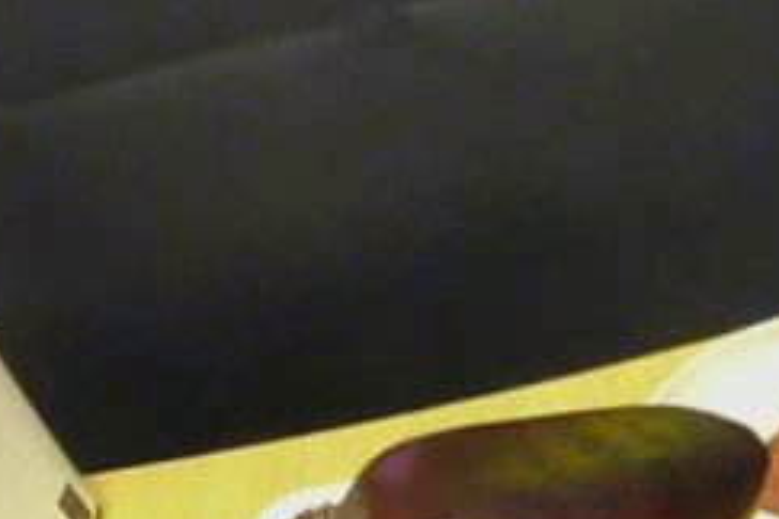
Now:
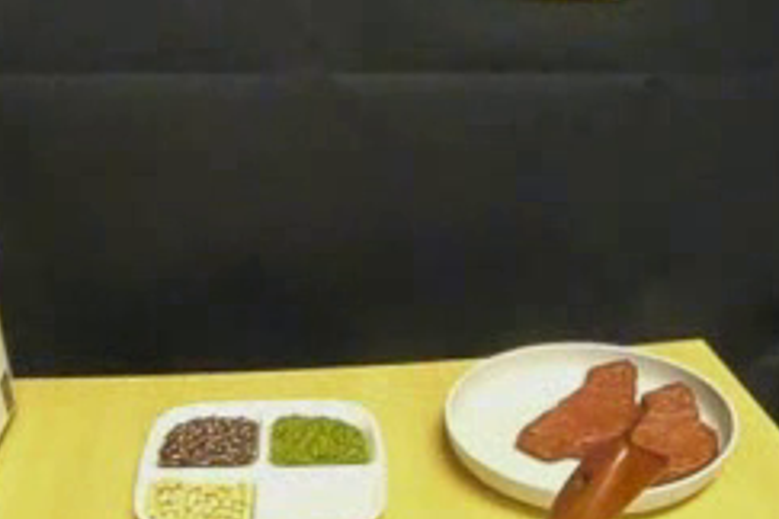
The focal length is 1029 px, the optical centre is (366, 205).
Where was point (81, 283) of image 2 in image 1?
[158, 341]
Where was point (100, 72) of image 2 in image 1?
[111, 78]
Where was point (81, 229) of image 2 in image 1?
[144, 275]
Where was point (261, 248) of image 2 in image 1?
[385, 248]
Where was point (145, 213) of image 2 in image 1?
[226, 235]
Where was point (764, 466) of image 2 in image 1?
out of view
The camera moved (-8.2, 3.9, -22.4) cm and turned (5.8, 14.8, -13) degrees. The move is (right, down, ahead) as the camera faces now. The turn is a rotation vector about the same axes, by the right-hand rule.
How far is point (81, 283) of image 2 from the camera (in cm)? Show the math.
Match in image 1: (158, 341)
Lens distortion: too large to triangulate
Depth ~ 84.2 cm
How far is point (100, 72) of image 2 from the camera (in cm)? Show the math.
Match in image 1: (111, 78)
Lens distortion: too large to triangulate
Depth ~ 78.9 cm
